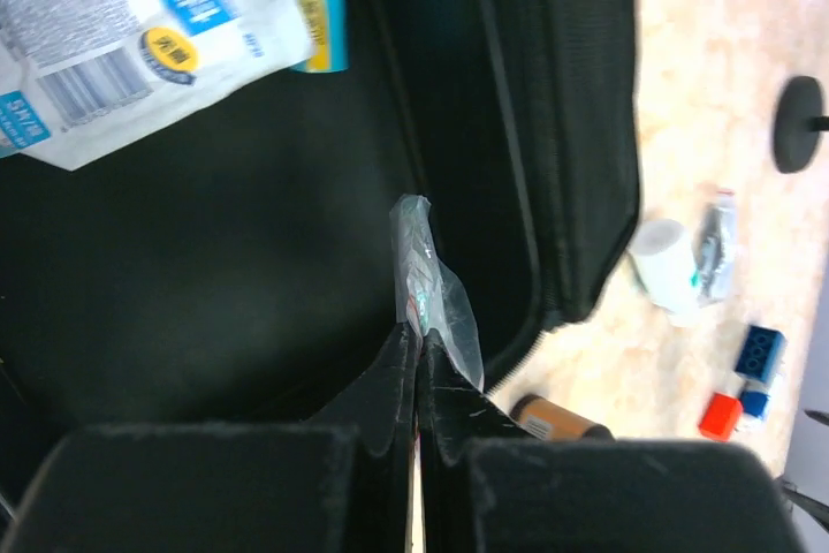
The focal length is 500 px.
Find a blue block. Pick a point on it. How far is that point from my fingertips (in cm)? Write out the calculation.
Where the fingertips would meet: at (415, 341), depth ≈ 14.9 cm
Blue block: at (758, 360), depth ≈ 60.0 cm
Ahead = object depth - fingertip depth = 60.0 - 14.9 = 45.1 cm
Right of the fingertips ≈ 41.7 cm
Down from the fingertips ≈ 8.2 cm
Straight-line distance = √(ahead² + right² + down²) = √(45.1² + 41.7² + 8.2²) = 62.0 cm
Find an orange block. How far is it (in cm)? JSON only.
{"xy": [724, 409], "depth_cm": 57.4}
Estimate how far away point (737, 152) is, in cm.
52.2
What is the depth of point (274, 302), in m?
0.25
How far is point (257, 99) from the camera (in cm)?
22.7
